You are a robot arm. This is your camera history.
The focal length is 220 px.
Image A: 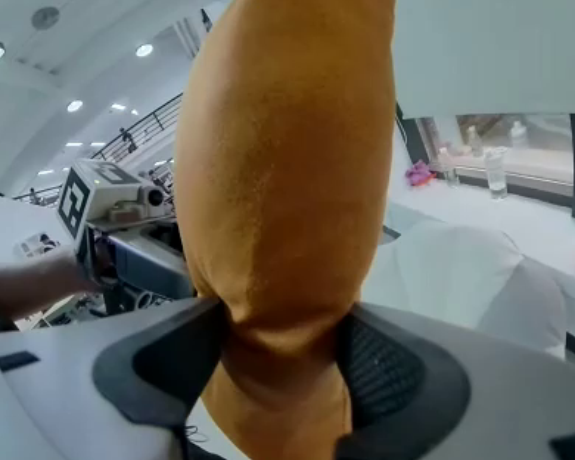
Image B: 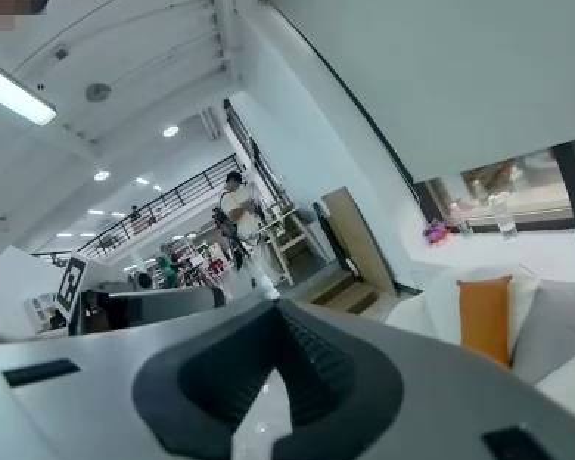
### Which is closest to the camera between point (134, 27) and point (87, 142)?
point (134, 27)

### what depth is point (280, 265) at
107.8 in

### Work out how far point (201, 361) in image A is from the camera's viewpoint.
3.2 in

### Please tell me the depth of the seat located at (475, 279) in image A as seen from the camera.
25.0 in

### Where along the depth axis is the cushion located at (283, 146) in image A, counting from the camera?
2.5 in

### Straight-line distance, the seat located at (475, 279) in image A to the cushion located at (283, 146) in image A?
34.7 in

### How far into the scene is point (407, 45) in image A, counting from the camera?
27.6 in

